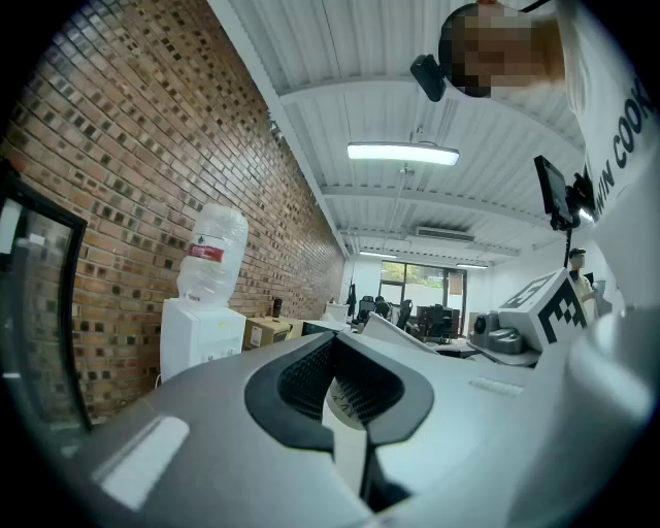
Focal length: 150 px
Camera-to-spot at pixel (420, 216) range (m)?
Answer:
3.01
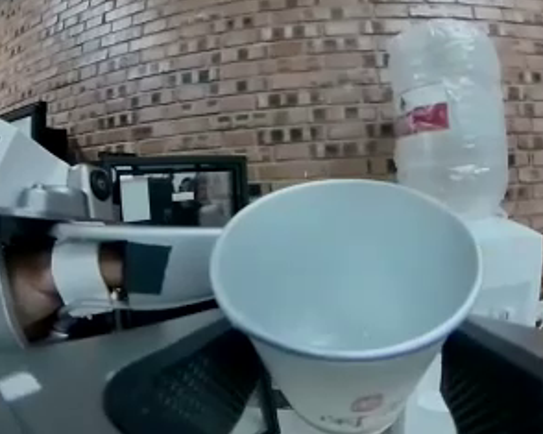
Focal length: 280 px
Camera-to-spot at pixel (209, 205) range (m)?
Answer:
0.80
